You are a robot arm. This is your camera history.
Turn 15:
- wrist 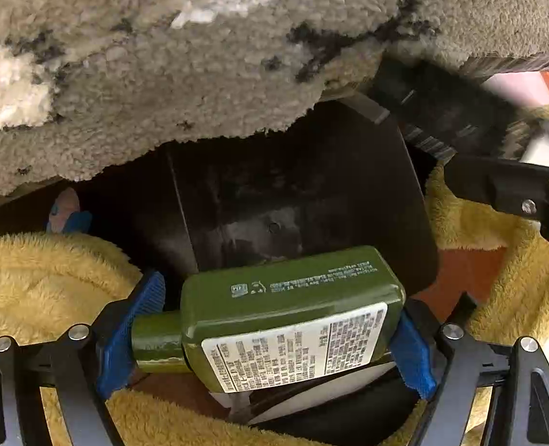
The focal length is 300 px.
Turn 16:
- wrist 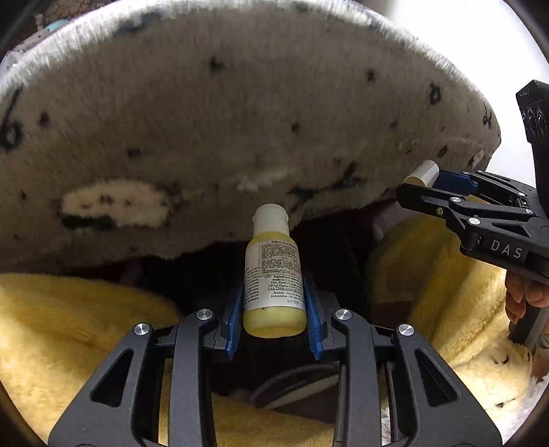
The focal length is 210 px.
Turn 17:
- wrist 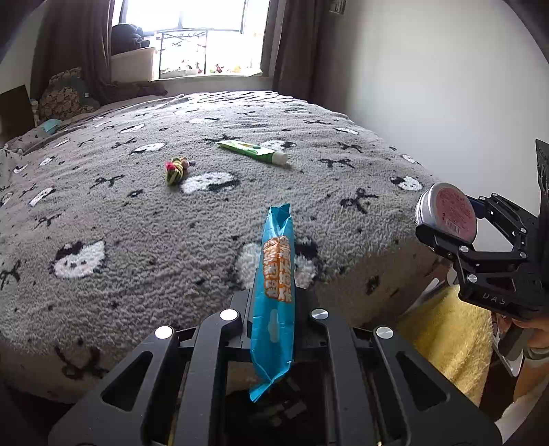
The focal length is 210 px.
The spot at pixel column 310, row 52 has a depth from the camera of 139.6 centimeters.
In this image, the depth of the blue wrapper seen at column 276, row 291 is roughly 7.2 centimeters.
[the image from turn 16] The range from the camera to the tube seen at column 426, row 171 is 13.1 centimeters.
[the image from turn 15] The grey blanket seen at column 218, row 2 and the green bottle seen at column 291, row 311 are 9.7 centimeters apart.
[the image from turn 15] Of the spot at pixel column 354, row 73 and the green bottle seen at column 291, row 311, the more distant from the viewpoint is the spot at pixel column 354, row 73.
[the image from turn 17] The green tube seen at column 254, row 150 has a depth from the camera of 41.6 centimeters.
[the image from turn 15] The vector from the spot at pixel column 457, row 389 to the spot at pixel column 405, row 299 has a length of 3.2 centimeters.
